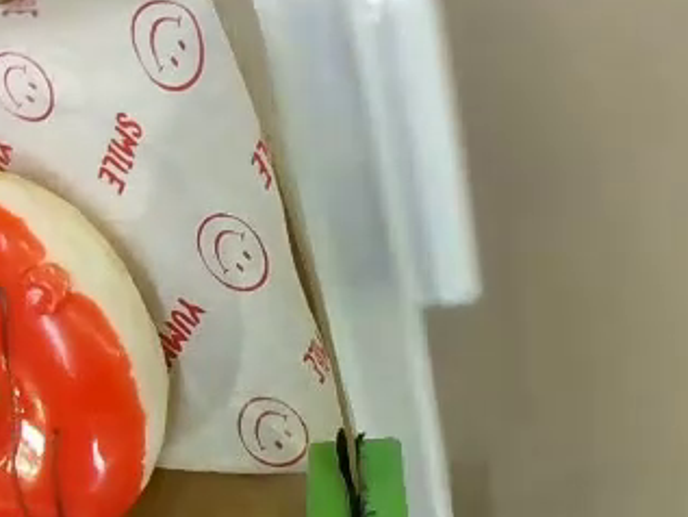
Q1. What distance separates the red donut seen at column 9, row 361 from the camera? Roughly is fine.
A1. The depth of the red donut seen at column 9, row 361 is 15 centimeters.

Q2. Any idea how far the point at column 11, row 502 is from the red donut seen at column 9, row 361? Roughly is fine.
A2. The segment joining the point at column 11, row 502 and the red donut seen at column 9, row 361 has a length of 4 centimeters.

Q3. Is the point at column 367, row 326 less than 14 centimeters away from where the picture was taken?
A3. No.

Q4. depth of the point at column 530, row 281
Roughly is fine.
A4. The range from the camera to the point at column 530, row 281 is 22 centimeters.

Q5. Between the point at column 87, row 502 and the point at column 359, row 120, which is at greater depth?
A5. Comparing the point at column 87, row 502 with the point at column 359, row 120, the object at greater depth is the point at column 359, row 120.

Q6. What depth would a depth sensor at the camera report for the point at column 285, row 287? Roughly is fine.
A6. The depth at the point at column 285, row 287 is 16 centimeters.

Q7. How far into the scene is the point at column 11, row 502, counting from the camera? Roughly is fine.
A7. The distance from the camera to the point at column 11, row 502 is 16 centimeters.

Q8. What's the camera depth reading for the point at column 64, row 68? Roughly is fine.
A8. The point at column 64, row 68 appears at a camera distance of 15 centimeters.

